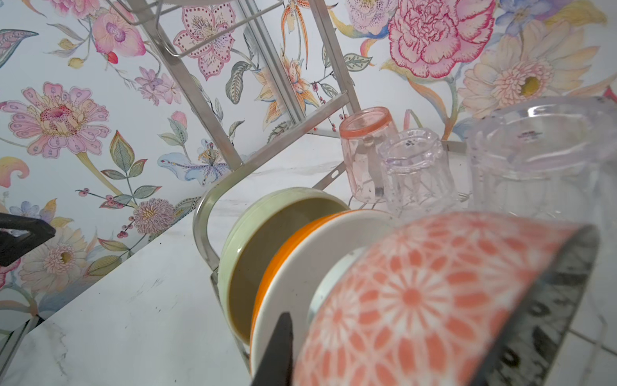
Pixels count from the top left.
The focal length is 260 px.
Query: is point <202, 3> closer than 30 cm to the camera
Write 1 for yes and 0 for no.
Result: 1
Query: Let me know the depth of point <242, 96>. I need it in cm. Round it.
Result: about 70 cm
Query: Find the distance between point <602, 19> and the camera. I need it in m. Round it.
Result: about 0.24 m
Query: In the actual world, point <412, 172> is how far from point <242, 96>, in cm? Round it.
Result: about 60 cm
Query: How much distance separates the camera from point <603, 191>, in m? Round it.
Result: about 0.11 m
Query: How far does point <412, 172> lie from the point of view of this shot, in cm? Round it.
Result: about 20 cm
